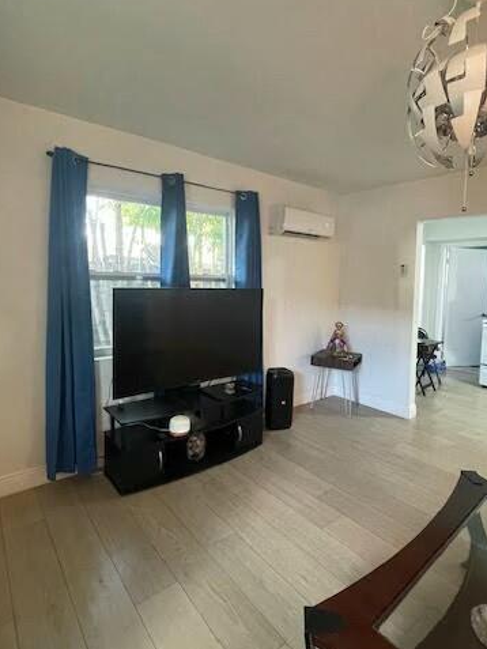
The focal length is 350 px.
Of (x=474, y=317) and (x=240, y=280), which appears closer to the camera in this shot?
(x=240, y=280)

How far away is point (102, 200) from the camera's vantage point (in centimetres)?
265

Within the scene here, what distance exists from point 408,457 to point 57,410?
2.66 metres

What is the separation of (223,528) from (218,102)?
2511 millimetres

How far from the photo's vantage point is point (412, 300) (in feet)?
11.4

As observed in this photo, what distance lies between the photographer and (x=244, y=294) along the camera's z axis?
298 cm

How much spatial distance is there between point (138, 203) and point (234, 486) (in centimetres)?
223

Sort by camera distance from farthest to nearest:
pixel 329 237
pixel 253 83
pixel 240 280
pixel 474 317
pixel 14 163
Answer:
pixel 474 317 → pixel 329 237 → pixel 240 280 → pixel 14 163 → pixel 253 83

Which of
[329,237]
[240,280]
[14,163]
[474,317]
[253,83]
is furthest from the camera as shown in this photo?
[474,317]

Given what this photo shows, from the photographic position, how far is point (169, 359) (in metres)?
2.63

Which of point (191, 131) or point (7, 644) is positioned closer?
point (7, 644)

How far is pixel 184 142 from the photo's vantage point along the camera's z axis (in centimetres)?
271

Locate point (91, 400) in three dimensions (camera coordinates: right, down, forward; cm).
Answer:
(-103, 51, 253)

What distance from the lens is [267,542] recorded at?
1956mm

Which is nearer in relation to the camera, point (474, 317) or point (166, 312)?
point (166, 312)

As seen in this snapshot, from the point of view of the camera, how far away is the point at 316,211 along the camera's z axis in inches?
153

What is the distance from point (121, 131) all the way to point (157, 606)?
286 cm

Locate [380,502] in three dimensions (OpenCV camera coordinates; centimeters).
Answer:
(90, 115, 224)

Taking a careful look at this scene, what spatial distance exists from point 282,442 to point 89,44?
2976 millimetres

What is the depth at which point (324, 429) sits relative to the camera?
337cm

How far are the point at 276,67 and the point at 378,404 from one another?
11.1 ft

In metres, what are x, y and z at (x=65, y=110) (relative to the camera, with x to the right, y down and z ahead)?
(-1.14, -1.40, 2.32)

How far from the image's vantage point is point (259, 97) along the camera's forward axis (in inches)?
77.4
